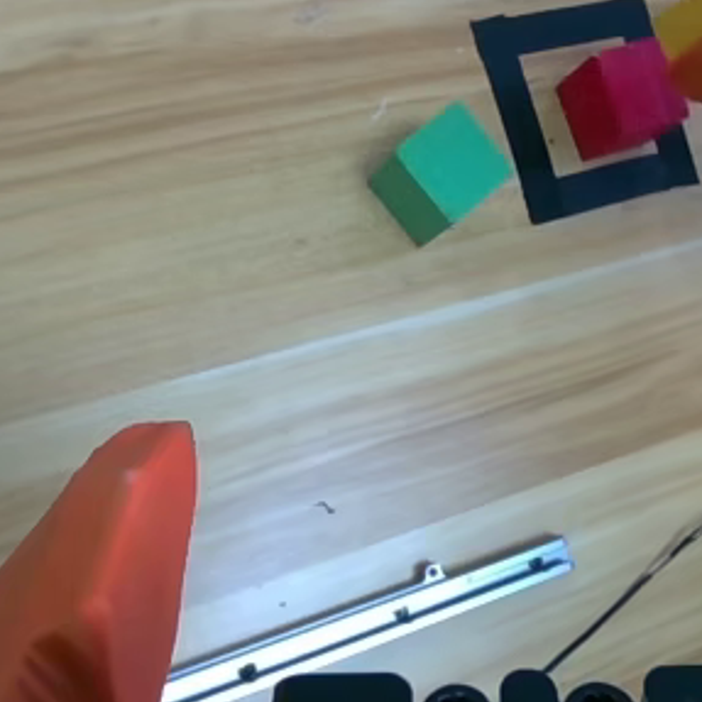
Q: If the red cube seen at (624, 99) should be pushed toward the green cube seen at (443, 172), do the fingers go on its right or left side in the camera image?
A: Right.
Q: In a mirrored, selfie-style preview of this shot, which way from the green cube seen at (443, 172) is the red cube seen at (624, 99): right or left?
A: Left.
